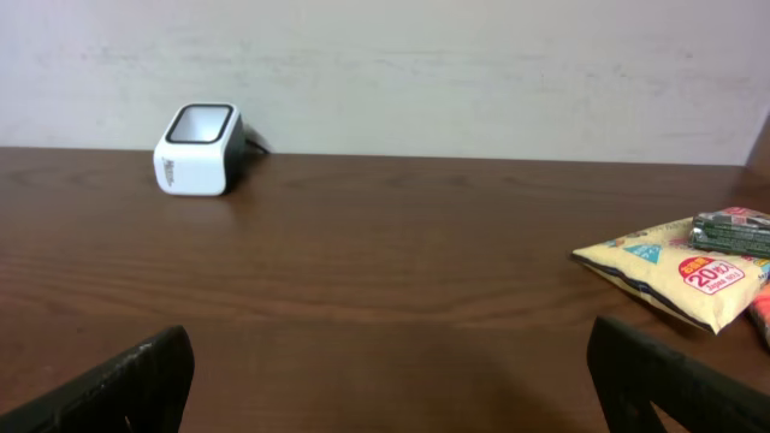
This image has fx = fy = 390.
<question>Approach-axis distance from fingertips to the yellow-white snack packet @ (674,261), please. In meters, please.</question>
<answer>0.206 m</answer>
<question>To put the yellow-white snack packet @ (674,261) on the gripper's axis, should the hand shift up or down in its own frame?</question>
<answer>down</answer>
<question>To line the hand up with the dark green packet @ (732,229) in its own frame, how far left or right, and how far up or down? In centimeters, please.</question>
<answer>28.9 cm to the right and 7.2 cm down</answer>
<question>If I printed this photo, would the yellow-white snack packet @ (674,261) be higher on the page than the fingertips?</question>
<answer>yep</answer>
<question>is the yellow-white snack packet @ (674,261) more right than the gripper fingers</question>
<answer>yep</answer>
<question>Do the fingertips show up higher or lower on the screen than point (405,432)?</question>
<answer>higher</answer>
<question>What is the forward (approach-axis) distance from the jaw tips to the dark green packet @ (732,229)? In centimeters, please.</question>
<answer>21.7 cm</answer>
